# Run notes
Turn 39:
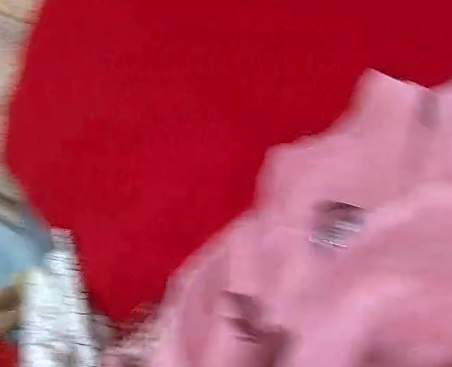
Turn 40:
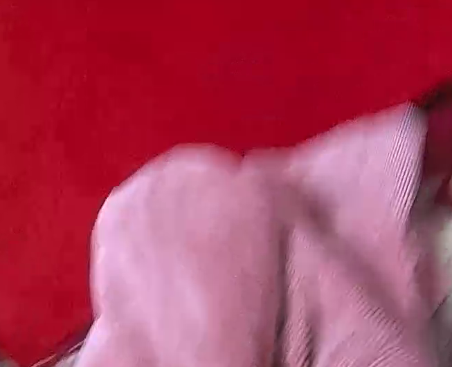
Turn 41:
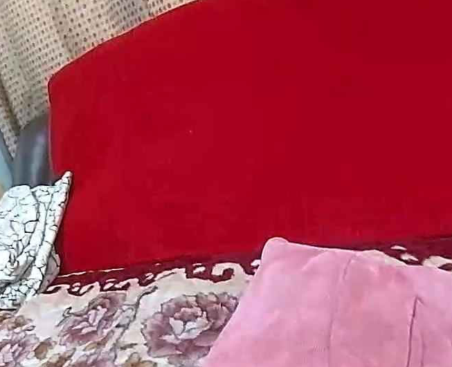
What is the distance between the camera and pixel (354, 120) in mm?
639 millimetres

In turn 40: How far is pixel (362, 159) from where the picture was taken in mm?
207 millimetres

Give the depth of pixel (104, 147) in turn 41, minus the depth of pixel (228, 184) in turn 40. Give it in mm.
741 millimetres

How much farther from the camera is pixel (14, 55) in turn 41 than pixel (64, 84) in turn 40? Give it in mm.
795 millimetres

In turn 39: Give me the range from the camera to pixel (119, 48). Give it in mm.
553 millimetres

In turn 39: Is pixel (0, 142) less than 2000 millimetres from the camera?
yes

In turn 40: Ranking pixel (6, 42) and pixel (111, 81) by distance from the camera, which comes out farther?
pixel (6, 42)

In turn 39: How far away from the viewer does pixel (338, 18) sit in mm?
352 millimetres

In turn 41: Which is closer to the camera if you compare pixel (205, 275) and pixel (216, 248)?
pixel (205, 275)

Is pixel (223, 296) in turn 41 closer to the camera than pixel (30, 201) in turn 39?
yes

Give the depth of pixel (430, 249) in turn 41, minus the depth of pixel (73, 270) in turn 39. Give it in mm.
-320 millimetres

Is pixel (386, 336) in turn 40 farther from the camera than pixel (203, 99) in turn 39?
no

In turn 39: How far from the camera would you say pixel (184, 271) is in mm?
603 millimetres

